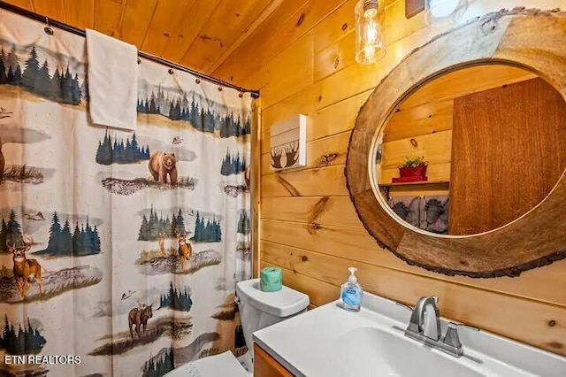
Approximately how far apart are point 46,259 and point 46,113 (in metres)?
0.57

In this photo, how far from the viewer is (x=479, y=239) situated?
67cm

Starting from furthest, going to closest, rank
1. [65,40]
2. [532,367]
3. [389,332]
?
1. [65,40]
2. [389,332]
3. [532,367]

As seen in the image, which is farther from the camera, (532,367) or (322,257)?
(322,257)

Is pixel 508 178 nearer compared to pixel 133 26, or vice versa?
pixel 508 178

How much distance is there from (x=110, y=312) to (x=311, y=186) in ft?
3.54

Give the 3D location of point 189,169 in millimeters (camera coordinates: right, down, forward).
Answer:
(-496, -101, 1324)

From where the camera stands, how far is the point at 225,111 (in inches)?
57.9

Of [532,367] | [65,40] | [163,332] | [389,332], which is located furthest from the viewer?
[163,332]

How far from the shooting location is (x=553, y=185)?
592 millimetres

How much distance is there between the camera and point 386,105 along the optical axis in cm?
91

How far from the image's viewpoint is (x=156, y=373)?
124cm

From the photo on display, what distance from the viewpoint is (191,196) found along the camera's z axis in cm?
133

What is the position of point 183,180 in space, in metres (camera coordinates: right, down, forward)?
(-0.52, -0.04, 1.30)

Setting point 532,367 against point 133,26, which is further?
point 133,26

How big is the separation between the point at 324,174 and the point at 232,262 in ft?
2.56

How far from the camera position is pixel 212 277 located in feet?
4.64

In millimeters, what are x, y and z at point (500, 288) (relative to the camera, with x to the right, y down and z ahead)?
(570, 262, 650)

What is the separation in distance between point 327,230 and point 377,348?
0.47 meters

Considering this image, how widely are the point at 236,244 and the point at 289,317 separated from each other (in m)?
0.59

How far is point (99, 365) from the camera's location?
109 centimetres

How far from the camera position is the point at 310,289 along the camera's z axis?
119cm

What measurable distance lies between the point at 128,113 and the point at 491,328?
153cm
